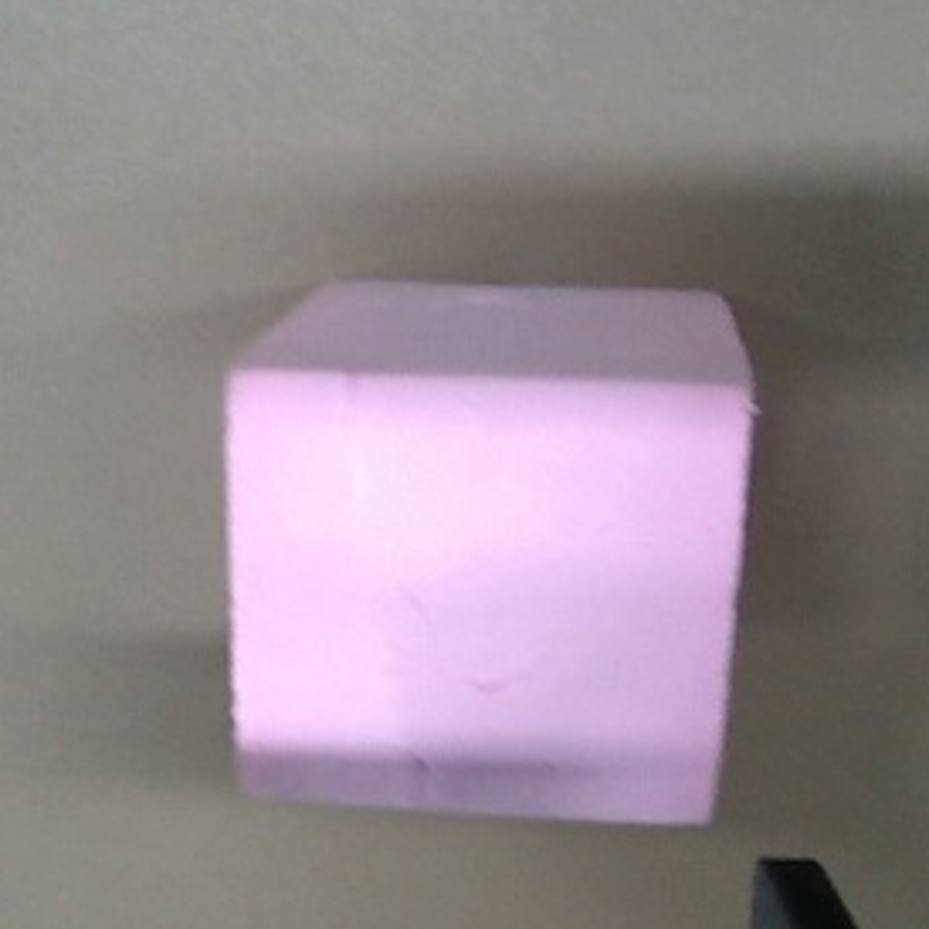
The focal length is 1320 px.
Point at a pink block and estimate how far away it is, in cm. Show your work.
Position in the image: (486, 483)
Edges: (233, 543), (742, 559)
Span in pixels = sqrt((742 - 233)^2 + (559 - 543)^2) = 509 px
Physical span: about 6.3 cm
Depth = focal length * physical span / span in pixels = 1320 * 6.3 / 509 = 16.3 cm
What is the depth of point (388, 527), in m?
0.163
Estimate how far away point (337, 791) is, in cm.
17.5
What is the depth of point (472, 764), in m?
0.171
